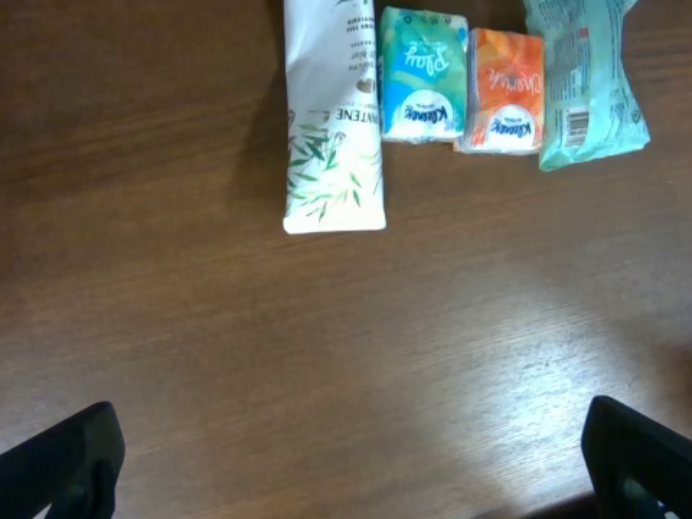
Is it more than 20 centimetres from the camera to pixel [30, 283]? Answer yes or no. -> Yes
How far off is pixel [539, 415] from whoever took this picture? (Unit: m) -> 0.35 metres
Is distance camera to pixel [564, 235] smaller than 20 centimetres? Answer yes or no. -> No
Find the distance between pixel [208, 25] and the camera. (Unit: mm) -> 282 millimetres
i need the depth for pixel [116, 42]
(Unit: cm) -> 27 centimetres
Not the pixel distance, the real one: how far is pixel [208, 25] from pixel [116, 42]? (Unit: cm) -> 5 centimetres
